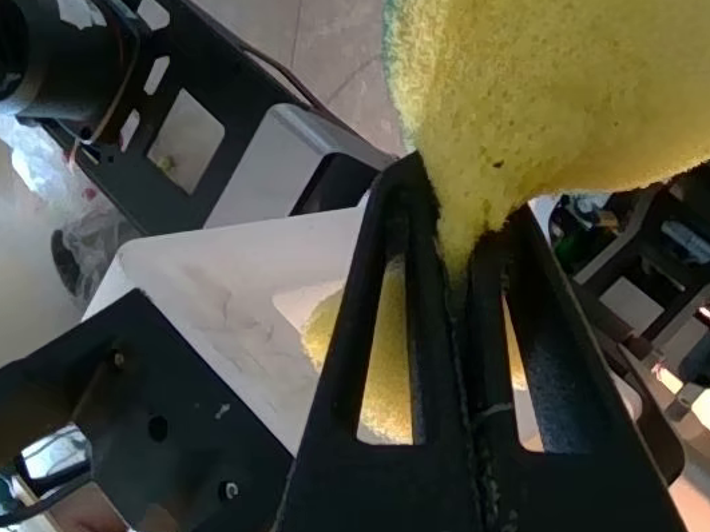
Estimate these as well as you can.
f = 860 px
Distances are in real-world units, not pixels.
point column 187, row 431 distance from point column 603, row 233: 91 cm
point column 231, row 68 camera range: 57 cm
spatial distance point column 225, row 444 to point column 219, row 349: 4 cm
Euclidean distance point column 231, row 68 to point column 241, row 328: 30 cm
depth of point column 225, row 444: 27 cm
point column 603, row 233 depth value: 110 cm
point column 219, row 349 depth: 29 cm
